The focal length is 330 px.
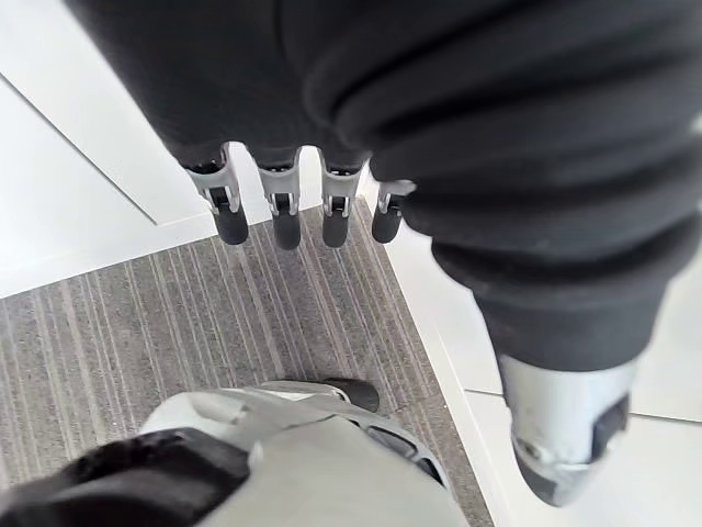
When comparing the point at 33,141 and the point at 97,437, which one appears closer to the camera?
the point at 33,141

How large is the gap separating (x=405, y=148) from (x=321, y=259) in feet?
1.864

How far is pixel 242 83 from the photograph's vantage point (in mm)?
66

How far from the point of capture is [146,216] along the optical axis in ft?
1.519

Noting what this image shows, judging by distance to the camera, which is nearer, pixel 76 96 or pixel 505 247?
pixel 505 247

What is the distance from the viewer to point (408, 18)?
0.046 m

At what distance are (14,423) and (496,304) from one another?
76.5cm

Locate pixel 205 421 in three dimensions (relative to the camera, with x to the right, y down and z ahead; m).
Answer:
(-0.040, 0.038, 0.085)

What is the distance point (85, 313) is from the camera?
563mm

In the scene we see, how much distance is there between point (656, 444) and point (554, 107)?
270 mm

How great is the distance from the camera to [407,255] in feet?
1.875

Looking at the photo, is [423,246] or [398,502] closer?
[398,502]

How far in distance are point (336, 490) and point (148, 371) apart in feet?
1.991

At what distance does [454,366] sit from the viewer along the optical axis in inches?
20.53

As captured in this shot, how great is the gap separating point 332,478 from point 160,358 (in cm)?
59.7

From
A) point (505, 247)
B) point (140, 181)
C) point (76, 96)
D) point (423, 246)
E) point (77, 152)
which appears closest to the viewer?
point (505, 247)

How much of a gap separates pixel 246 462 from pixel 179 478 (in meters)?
0.012

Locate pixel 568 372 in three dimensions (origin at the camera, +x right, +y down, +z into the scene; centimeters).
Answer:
(4.3, 2.1, 6.8)

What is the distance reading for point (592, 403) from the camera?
7.2 cm

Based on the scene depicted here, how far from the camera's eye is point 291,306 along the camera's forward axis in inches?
23.63

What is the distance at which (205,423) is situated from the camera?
0.084 metres

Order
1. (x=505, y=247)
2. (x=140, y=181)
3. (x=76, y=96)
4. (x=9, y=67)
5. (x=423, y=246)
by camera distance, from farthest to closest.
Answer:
(x=423, y=246), (x=140, y=181), (x=76, y=96), (x=9, y=67), (x=505, y=247)

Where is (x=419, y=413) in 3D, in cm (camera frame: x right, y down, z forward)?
(10.5, 24.6, 58.1)
